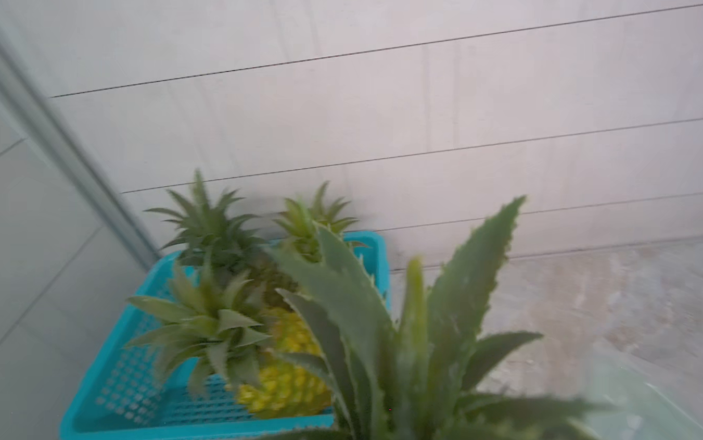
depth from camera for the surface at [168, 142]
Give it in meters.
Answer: 0.511
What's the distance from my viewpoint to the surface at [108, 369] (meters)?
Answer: 0.440
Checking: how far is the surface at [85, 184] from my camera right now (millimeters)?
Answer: 507
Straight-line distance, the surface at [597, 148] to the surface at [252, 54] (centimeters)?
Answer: 46.4
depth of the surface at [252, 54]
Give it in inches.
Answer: 17.1
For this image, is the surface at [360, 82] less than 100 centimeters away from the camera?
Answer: Yes.
